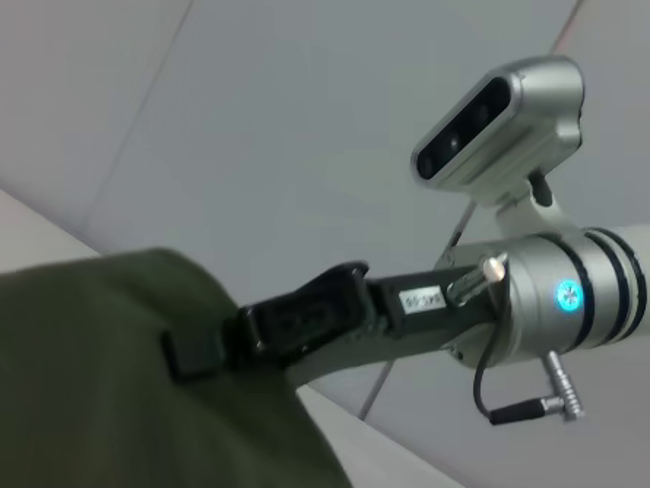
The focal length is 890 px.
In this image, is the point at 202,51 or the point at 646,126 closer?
the point at 646,126

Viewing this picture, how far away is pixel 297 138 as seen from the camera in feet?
3.030

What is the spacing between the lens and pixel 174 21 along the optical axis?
98.9cm

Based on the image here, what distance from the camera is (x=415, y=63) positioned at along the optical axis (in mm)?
883

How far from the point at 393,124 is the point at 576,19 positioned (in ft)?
0.636

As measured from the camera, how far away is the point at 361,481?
69.3cm

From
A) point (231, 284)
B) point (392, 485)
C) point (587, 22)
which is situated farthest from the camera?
point (231, 284)

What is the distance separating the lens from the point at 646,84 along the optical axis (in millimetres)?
804

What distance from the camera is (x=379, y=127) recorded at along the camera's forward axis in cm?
89.2

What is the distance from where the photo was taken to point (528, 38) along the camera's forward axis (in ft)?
2.771

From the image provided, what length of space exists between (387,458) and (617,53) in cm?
41.6

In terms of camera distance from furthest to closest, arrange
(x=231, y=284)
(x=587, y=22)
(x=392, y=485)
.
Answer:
(x=231, y=284) > (x=587, y=22) > (x=392, y=485)

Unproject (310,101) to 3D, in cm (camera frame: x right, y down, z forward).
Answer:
(-1.5, -14.9, 92.1)

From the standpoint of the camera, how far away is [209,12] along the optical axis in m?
0.974

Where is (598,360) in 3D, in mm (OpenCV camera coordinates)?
(239, 101, 802)

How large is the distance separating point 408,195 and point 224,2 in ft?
1.004

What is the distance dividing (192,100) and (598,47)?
16.70 inches

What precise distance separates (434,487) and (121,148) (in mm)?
506

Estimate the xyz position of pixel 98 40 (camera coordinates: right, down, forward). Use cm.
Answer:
(-26.4, -23.8, 102.3)

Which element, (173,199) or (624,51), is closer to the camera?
(624,51)

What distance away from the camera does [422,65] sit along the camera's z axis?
880 mm

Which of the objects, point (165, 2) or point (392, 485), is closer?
point (392, 485)

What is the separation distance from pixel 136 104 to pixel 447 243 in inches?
15.52
